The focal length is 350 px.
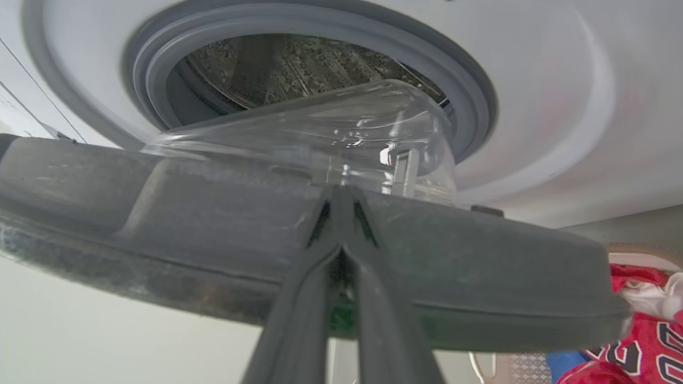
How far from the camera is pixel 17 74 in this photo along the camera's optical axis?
268mm

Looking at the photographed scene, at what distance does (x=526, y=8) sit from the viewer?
184 millimetres

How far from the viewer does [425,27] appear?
211 mm

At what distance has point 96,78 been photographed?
11.23 inches

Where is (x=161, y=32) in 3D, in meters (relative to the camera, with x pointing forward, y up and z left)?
(0.227, 0.109, 0.122)

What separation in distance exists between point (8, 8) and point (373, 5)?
222mm

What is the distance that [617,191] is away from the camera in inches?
15.44

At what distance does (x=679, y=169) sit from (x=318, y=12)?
373mm

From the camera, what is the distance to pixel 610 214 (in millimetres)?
473

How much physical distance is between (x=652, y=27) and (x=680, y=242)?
0.39 metres

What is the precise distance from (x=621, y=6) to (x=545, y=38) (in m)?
0.05

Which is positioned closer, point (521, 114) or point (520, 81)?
point (520, 81)

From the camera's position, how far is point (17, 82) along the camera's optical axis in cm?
28.2

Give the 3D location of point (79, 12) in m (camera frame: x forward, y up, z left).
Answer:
(0.210, 0.115, 0.169)

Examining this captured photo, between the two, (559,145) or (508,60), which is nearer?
(508,60)

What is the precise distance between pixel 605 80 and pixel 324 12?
0.622 feet

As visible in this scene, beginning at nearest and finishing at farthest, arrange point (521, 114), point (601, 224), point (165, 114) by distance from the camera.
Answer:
point (521, 114)
point (165, 114)
point (601, 224)

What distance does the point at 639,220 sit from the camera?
462mm

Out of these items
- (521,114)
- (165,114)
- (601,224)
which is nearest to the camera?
(521,114)

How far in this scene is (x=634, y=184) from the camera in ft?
1.22

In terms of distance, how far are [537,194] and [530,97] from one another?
0.645ft

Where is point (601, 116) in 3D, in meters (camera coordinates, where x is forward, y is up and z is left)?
(0.260, 0.057, -0.198)

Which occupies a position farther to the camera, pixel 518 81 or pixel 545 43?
pixel 518 81
